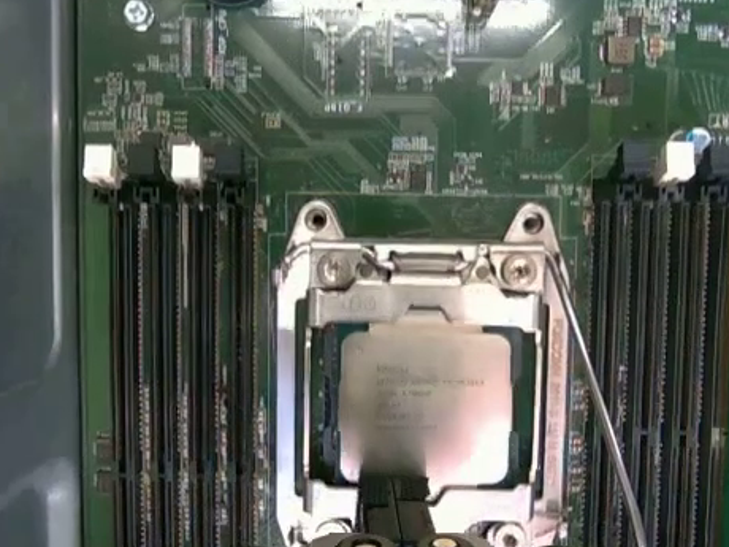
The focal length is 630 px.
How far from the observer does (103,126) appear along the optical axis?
0.529 feet

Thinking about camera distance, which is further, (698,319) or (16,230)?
(698,319)

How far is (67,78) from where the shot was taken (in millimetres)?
158

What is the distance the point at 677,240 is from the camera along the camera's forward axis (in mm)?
160

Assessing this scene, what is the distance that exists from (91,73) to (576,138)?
12.6cm

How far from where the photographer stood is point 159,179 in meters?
0.151

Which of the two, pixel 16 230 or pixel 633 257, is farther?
pixel 633 257

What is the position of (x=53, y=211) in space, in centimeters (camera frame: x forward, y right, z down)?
(15.6, -7.8, -1.5)

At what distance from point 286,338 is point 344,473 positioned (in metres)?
0.037

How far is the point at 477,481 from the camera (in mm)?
160

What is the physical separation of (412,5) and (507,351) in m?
0.091

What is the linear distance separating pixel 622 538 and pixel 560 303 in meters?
0.065

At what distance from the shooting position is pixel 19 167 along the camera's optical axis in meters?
0.140

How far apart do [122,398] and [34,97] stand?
0.256 feet

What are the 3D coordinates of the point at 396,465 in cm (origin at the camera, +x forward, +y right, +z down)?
(16.0, 0.8, 4.8)

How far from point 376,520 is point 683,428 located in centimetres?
8.7

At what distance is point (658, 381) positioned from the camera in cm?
16.3

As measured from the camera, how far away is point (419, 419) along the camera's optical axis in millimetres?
159

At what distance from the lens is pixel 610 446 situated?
0.543 feet

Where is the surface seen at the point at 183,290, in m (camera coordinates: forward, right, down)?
(0.162, -0.047, 0.004)
